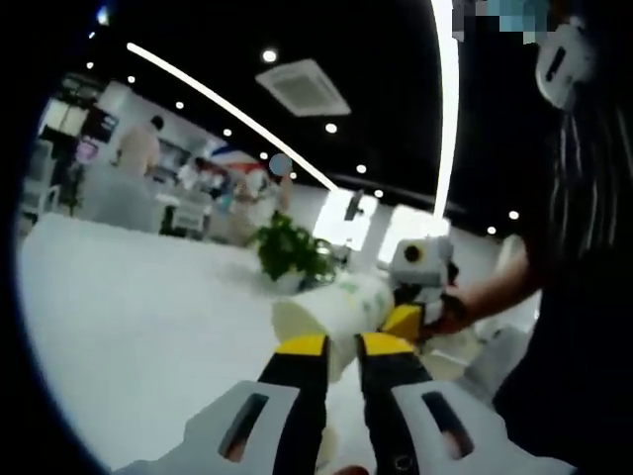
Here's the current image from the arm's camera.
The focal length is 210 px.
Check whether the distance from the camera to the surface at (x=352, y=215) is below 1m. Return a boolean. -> False
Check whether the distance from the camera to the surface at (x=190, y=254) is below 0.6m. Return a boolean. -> False
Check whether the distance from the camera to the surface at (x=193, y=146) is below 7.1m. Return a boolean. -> True
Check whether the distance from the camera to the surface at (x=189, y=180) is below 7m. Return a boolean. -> True
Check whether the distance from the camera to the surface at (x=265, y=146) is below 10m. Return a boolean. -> True
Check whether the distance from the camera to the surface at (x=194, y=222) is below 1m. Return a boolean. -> False
